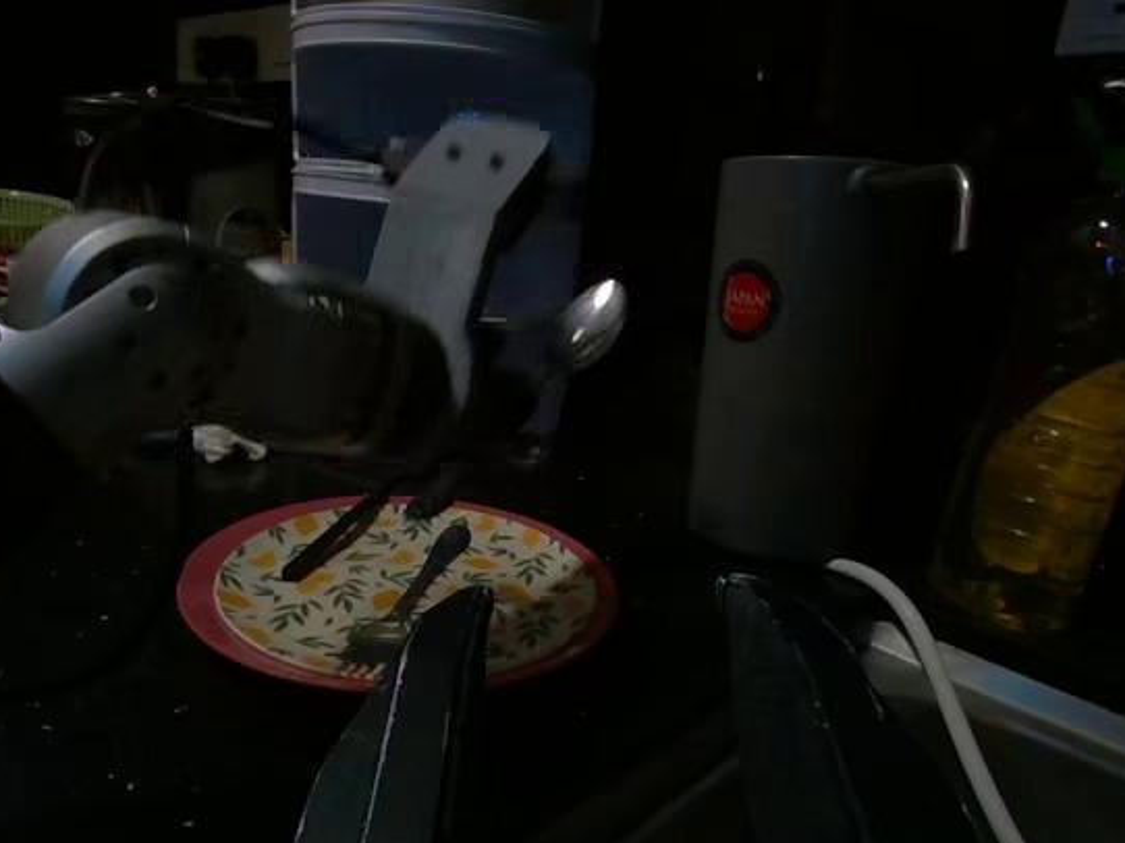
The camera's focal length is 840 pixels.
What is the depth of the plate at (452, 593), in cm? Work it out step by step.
Actual size ≈ 21.7 cm
Endpoints: (177, 593), (615, 593)
Size in pixels = 615 - 177 = 438 px
Depth = focal length × actual size / size in pixels = 840 × 21.7 / 438 = 41.6 cm
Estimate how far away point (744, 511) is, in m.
0.52
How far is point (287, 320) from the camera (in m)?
0.24
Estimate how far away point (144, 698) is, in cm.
33.8
